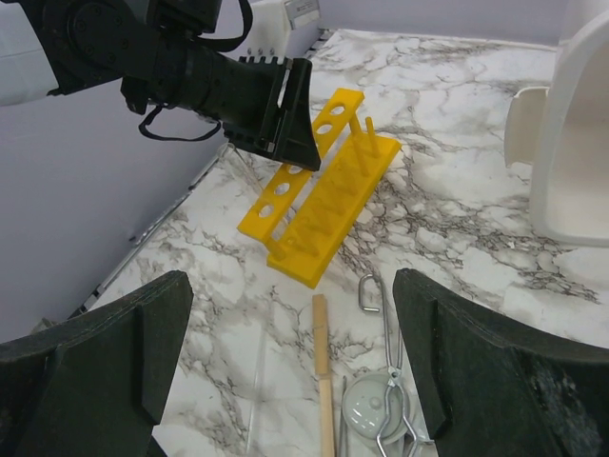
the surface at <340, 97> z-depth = 18.7 in
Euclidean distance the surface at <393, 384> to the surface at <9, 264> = 21.2 in
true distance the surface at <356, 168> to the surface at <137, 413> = 17.2 in
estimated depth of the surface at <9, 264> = 20.5 in
